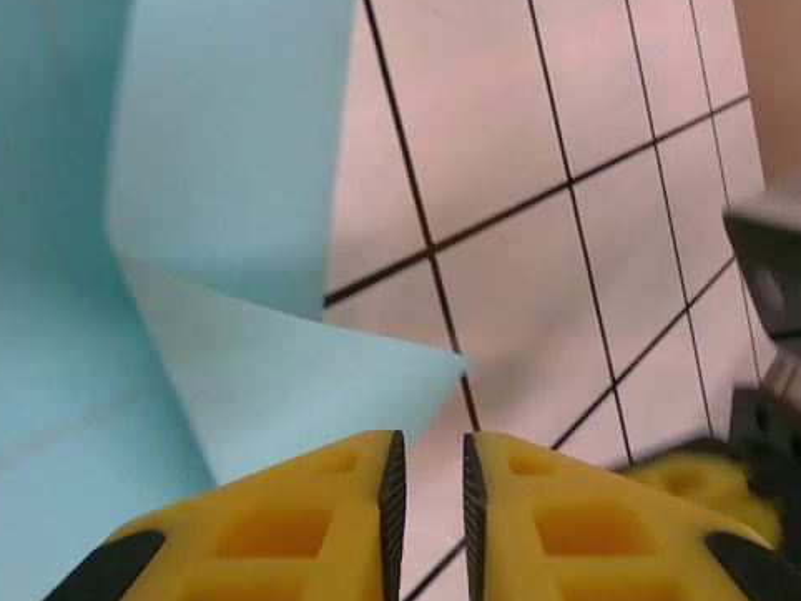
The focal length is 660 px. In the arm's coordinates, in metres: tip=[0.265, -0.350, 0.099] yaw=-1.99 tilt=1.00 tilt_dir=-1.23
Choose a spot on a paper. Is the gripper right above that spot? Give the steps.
Paper: at (47, 429)
Spot straight below the gripper: (146, 408)
Gap right in the picture ≈ -0.021 m
Gap up in the picture ≈ -0.003 m
Picture right, in the arm's axes = (cos(yaw), sin(yaw)) = (cos(-1.99), sin(-1.99)) = (-0.407, -0.913)
Picture up, in the arm's axes = (-sin(yaw), cos(yaw)) = (0.913, -0.407)
Move = gap right · picture right + gap up · picture up = -0.021 · (-0.407, -0.913) + (-0.003) · (0.913, -0.407) = (0.006, 0.020) m
Goal = tip + move = (0.265, -0.350) + (0.006, 0.020) = (0.271, -0.330) m
Length of the move = √(0.006² + 0.020²) = 0.021 m
Lined up (within 0.02 m)? 0.021 ≥ 0.02, so no
